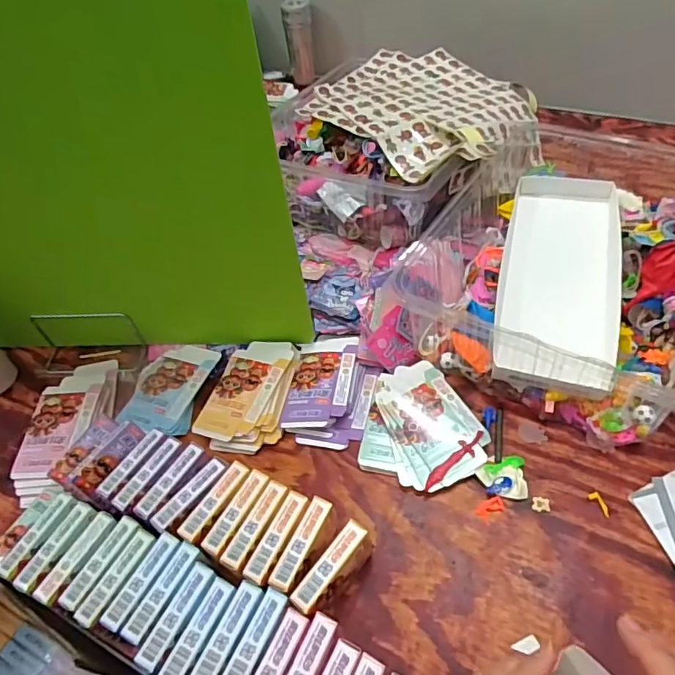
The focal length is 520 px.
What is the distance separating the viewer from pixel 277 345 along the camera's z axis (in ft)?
2.414

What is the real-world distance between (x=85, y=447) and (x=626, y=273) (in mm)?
744

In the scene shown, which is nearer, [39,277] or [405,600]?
[405,600]

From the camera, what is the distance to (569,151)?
0.999 m

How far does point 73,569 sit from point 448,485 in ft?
1.304

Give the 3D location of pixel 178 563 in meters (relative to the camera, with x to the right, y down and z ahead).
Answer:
(-0.154, 0.219, 0.507)

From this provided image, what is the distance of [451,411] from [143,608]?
1.271ft

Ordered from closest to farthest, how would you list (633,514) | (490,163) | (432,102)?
(633,514)
(490,163)
(432,102)

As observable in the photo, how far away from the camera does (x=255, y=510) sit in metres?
0.533

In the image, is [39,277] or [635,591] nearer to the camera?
[635,591]

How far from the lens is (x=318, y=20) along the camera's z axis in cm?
130.7

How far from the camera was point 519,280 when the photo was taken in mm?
722

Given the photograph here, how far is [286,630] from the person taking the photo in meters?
0.458

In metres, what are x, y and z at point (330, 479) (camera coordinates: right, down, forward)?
(-0.008, 0.168, 0.616)

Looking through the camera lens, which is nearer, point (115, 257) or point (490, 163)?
point (490, 163)

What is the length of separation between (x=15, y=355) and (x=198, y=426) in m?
0.348

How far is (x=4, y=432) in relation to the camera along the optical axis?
27.81 inches

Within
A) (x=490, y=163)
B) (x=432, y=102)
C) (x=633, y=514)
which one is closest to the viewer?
(x=633, y=514)

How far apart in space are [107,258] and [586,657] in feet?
2.990

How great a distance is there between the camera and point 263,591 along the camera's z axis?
0.483 meters

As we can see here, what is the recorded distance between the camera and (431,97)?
0.946 meters

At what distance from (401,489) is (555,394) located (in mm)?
213

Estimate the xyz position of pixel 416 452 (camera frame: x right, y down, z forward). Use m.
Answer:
(0.092, 0.134, 0.609)
